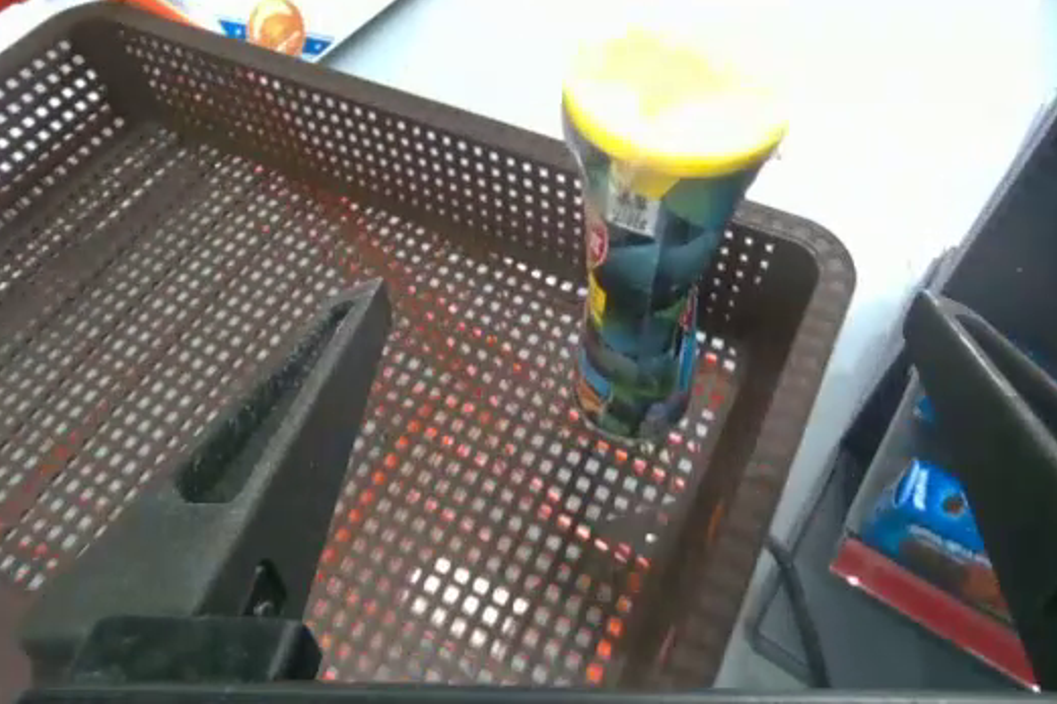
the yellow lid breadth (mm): 67
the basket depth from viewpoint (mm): 474
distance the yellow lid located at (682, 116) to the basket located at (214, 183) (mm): 408
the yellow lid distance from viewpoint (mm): 201
